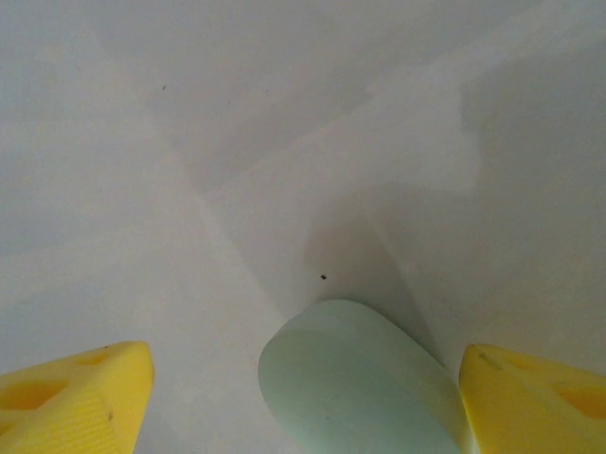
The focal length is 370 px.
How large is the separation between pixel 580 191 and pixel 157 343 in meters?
0.163

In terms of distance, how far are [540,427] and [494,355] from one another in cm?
1.8

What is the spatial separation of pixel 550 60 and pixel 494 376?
6.7 centimetres

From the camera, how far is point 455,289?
98 millimetres

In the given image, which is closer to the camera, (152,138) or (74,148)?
(152,138)

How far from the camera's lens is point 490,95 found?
0.083 m

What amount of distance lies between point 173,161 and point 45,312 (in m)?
0.143

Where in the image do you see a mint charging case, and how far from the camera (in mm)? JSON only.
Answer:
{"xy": [360, 383], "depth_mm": 87}

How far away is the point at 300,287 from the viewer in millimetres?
121

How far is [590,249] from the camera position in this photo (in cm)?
8.1

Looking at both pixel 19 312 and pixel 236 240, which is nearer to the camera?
pixel 236 240

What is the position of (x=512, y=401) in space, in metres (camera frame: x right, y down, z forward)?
(0.042, 0.034, 0.072)

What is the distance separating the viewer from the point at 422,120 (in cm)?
9.1

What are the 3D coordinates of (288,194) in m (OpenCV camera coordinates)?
(-0.004, -0.010, 0.114)

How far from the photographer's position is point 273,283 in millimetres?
126

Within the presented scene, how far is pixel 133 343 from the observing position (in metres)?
0.086

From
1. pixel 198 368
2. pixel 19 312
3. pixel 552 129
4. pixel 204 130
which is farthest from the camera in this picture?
pixel 19 312

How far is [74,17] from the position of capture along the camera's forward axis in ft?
0.451
